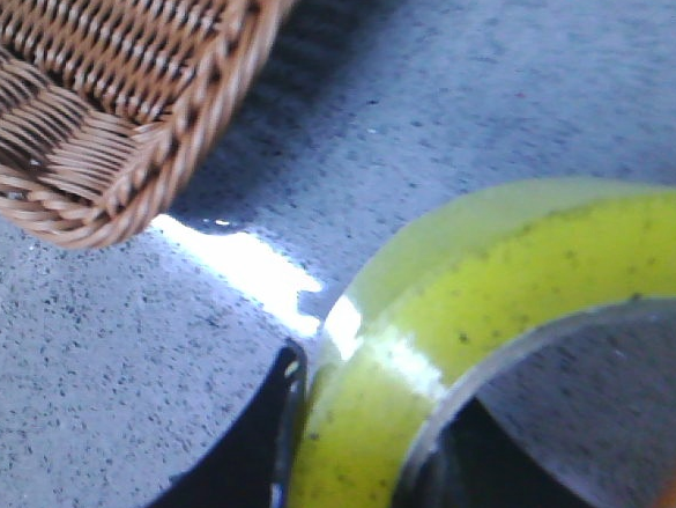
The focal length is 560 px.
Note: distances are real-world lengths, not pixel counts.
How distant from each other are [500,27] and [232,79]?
0.383ft

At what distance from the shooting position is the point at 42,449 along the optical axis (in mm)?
253

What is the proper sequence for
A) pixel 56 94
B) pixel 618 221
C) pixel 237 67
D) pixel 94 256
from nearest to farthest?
pixel 618 221 → pixel 237 67 → pixel 56 94 → pixel 94 256

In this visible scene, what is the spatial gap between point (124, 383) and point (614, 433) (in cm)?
19.9

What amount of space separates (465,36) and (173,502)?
0.207 m

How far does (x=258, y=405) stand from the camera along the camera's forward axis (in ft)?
0.299

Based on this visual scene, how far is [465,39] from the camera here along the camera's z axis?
22.4 centimetres

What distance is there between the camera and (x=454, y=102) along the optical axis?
0.225m

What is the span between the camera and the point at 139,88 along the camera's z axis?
0.744 feet

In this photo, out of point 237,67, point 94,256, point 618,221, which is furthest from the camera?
point 94,256

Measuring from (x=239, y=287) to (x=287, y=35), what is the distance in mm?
107

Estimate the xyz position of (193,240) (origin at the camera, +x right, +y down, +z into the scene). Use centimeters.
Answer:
(-6.1, -0.6, 24.1)

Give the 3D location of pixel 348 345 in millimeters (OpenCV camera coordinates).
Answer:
(1, 13, 80)

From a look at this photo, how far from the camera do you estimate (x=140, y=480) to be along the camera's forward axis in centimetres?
24.7

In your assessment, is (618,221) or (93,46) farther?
(93,46)

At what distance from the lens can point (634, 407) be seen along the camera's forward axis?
21.8 centimetres

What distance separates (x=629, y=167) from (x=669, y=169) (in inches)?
0.57

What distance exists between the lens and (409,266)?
8.4 centimetres

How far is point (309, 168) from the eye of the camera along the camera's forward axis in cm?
23.3

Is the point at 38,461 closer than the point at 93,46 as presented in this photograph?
No

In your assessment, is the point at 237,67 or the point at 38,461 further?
the point at 38,461

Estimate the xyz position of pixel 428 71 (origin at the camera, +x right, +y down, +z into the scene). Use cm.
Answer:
(3.6, -7.4, 22.6)

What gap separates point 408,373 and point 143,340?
19.5cm
